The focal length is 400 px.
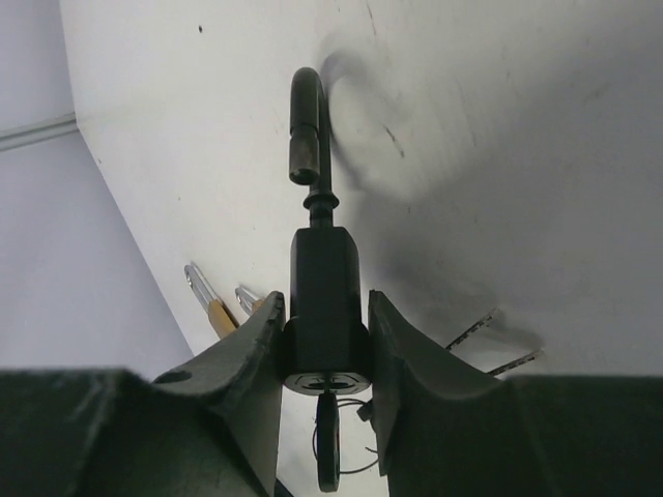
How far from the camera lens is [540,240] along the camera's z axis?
105 mm

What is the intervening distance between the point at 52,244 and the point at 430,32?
36.48 inches

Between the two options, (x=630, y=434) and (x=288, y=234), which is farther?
(x=288, y=234)

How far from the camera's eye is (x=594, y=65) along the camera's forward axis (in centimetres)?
8.0

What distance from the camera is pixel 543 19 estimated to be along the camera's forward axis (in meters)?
0.083

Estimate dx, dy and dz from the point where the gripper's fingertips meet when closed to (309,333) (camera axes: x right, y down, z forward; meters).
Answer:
(-0.006, 0.007, -0.030)

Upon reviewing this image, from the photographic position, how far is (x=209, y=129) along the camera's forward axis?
0.251 meters

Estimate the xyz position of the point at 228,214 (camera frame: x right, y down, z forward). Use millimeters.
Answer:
(-75, -26, 291)

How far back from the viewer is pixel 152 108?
327 mm

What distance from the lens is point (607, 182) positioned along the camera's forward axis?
0.087 metres

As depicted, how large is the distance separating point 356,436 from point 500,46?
0.837ft

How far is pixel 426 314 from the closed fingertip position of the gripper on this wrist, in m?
0.039

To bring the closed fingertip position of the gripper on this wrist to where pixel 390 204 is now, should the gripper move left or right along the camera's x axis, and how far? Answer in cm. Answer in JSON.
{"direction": "right", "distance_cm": 2.2}

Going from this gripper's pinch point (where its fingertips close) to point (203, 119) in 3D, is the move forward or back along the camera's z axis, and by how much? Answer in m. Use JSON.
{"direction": "forward", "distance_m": 0.102}

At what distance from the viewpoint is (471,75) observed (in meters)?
0.101

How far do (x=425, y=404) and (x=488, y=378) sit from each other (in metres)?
0.017

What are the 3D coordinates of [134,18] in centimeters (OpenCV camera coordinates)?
(-13.6, -16.0, 27.3)

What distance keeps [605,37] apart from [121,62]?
374mm

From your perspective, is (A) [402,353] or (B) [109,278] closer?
(A) [402,353]

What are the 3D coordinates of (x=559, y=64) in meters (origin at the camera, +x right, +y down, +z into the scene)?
(0.048, -0.039, 0.084)

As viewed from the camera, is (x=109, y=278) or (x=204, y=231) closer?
(x=204, y=231)

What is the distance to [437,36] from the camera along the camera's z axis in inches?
4.08

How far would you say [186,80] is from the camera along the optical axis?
246mm

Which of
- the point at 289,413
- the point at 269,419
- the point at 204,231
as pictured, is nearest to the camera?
the point at 269,419

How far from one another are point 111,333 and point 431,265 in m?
0.892

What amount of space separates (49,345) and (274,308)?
0.888 m

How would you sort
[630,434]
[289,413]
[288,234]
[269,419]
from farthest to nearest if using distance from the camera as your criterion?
[289,413] → [288,234] → [269,419] → [630,434]
